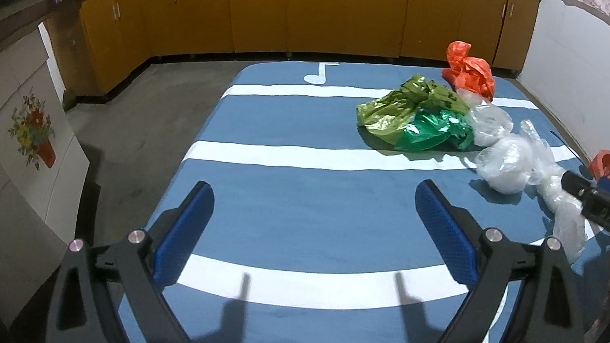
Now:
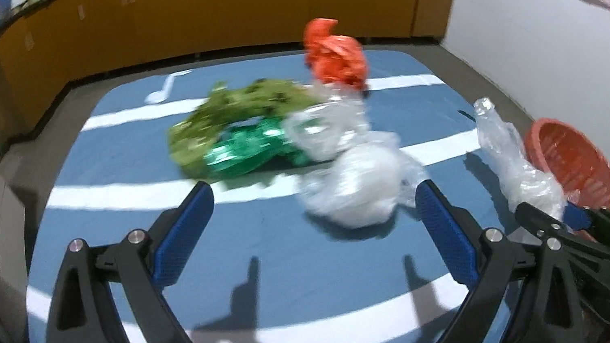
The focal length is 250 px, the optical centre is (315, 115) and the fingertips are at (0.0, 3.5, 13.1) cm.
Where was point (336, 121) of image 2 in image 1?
[496, 118]
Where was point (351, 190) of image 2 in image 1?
[513, 161]
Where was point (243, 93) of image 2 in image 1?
[431, 87]
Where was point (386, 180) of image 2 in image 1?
[529, 161]
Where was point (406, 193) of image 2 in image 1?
[533, 176]
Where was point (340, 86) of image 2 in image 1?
[480, 97]
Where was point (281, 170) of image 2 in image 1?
[446, 151]
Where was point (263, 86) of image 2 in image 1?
[436, 85]
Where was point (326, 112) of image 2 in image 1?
[490, 111]
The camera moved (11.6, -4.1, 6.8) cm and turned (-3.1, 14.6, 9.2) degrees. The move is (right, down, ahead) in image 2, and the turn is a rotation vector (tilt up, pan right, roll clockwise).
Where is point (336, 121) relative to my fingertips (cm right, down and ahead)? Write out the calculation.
Same point in image 1: (496, 118)
Lens distortion: too large to triangulate
Depth: about 19.3 cm
Right of the camera = (x - centre x) * depth / focal length = (336 - 315) * 19.3 / 250 = 1.6 cm
Down from the camera = (y - centre y) * depth / focal length = (121 - 115) * 19.3 / 250 = 0.5 cm
Offset = (right, down, depth) - fingertips = (1.6, 0.5, 19.3) - (0.0, 3.5, 13.1) = (1.6, -3.0, 6.2) cm
Is that point where the fingertips would close? no
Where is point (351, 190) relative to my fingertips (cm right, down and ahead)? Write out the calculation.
Same point in image 1: (513, 161)
Lens distortion: too large to triangulate
Depth: about 15.3 cm
Right of the camera: about 2.3 cm
Down from the camera: about 4.8 cm
Offset = (right, down, depth) - fingertips = (2.3, 4.8, 15.3) - (0.0, 3.5, 13.1) = (2.3, 1.3, 2.2) cm
Is that point where the fingertips would close? no
